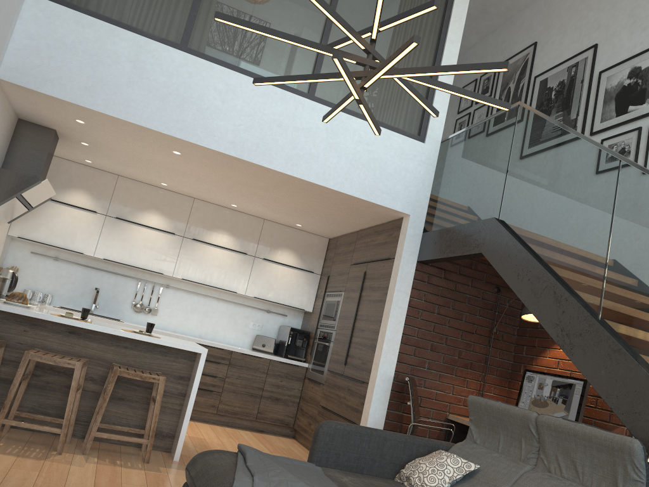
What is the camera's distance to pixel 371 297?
5.41 meters

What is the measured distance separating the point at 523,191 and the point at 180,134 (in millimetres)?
2643

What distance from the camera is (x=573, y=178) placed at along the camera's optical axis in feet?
11.6

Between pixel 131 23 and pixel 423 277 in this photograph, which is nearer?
pixel 131 23

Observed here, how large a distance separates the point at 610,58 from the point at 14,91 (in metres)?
5.14

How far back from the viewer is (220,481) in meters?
2.49

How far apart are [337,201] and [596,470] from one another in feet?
10.5

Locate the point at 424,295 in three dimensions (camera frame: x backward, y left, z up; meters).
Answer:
(-5.10, -0.91, -0.47)

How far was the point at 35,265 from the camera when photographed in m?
6.18

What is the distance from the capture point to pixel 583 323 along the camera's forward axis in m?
3.10

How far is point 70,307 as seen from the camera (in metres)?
6.26

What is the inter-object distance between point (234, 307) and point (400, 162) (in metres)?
2.94

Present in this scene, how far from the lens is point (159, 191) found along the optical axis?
6398 mm

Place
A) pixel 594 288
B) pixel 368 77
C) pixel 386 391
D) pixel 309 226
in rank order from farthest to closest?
pixel 309 226
pixel 386 391
pixel 594 288
pixel 368 77

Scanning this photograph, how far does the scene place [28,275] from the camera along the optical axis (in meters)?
6.14

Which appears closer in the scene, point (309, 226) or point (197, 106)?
point (197, 106)

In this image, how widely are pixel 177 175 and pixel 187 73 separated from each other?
1.37 metres

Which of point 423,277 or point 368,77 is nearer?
point 368,77

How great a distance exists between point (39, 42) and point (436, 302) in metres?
3.85

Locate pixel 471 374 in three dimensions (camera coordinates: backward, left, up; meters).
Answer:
(-5.18, -1.36, -1.21)

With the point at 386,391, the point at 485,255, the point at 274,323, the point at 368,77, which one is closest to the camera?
the point at 368,77

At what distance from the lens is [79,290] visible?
20.7 feet

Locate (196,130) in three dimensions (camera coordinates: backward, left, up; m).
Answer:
(-4.52, 1.03, 0.91)
